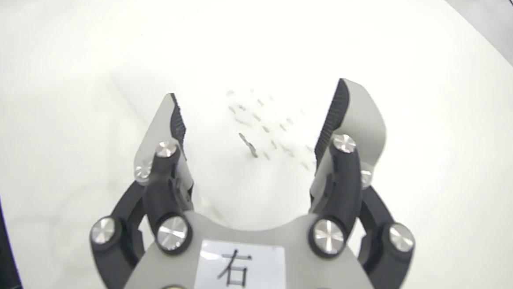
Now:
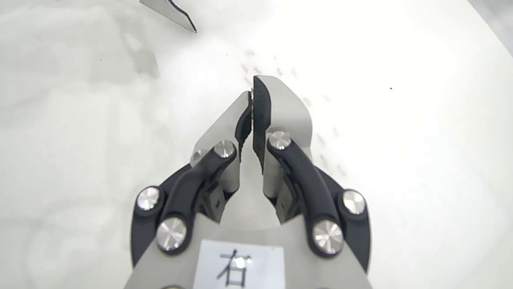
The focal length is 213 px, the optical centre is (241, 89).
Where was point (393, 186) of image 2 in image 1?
[402, 174]
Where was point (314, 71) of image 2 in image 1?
[319, 84]
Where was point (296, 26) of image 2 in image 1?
[297, 46]
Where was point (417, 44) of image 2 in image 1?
[404, 47]
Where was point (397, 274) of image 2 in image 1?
[418, 248]
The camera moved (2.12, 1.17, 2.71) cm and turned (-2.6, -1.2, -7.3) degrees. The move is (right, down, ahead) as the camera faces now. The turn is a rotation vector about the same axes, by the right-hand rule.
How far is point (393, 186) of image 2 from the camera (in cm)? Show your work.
Same point in image 1: (402, 174)
Lens distortion: too large to triangulate
Depth ≈ 15.9 cm
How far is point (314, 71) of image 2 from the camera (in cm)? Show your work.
Same point in image 1: (319, 84)
Lens distortion: small
Without the rotation = (319, 84) rotated by (2.6, 1.2, 7.3) degrees = (325, 85)
Shift in y = 85 - 71 = 14 px
Pixels from centre = 85 - 89 = -4 px
Depth = (focal length × move down - pixels from centre × move ahead) / shift = (213 × 1.17 - (-4) × 2.71) / 14 = (249.21 - (-10.84)) / 14 = 260.05 / 14 = 18.6 cm
